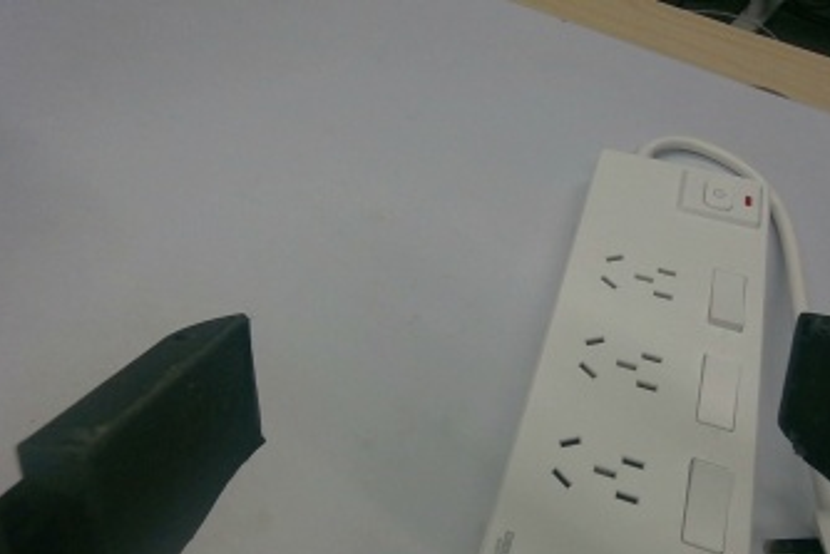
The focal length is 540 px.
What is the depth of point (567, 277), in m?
0.241
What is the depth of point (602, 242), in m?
0.250
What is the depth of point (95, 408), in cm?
6.3
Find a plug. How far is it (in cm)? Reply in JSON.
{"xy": [798, 552], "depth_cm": 18.9}
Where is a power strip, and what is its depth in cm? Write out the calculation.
Location: (649, 373)
Edges: (536, 372), (759, 384)
Apparent span = sqrt((759 - 536)^2 + (384 - 372)^2) = 223 px
True span: about 8.7 cm
Depth = focal length * true span / apparent span = 540 * 8.7 / 223 = 21.1 cm
